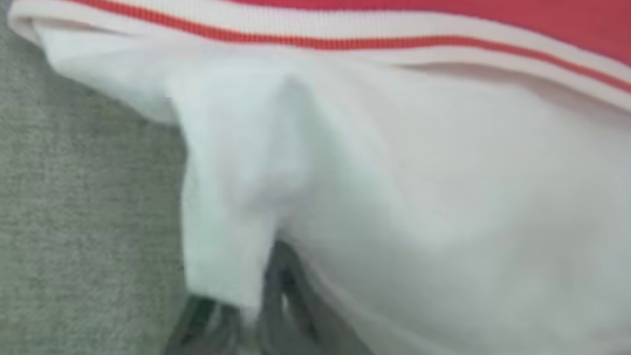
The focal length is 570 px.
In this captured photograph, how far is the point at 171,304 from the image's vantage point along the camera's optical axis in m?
0.103

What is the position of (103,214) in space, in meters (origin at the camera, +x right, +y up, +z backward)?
(-0.041, -0.007, -0.105)

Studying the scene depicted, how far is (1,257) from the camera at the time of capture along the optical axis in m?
0.095

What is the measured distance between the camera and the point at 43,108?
0.365ft

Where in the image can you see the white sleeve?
(486,266)

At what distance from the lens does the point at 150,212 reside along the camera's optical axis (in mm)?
109

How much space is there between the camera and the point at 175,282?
0.104m

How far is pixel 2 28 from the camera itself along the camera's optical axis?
11.7 cm

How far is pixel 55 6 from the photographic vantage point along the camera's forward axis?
0.364 ft

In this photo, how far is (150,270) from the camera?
0.341 feet

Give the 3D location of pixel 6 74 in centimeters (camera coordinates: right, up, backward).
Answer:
(-6.3, 2.1, -11.2)
